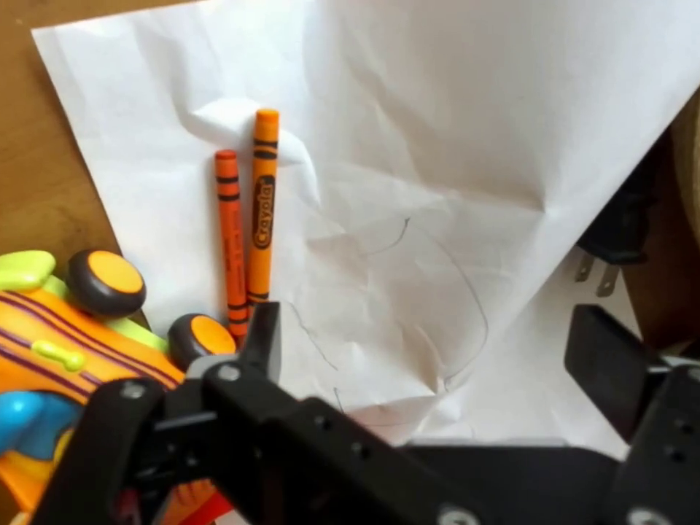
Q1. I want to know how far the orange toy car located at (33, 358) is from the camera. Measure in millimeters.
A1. approximately 152 millimeters

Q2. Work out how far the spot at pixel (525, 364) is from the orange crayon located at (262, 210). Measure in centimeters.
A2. approximately 14.3 centimeters

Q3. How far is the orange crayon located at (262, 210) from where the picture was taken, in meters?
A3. approximately 0.190 meters

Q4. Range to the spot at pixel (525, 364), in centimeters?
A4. approximately 25.0 centimeters

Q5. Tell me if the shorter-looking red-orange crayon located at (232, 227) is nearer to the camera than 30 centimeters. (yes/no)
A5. yes

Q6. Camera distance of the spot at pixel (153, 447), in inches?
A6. approximately 3.9 inches

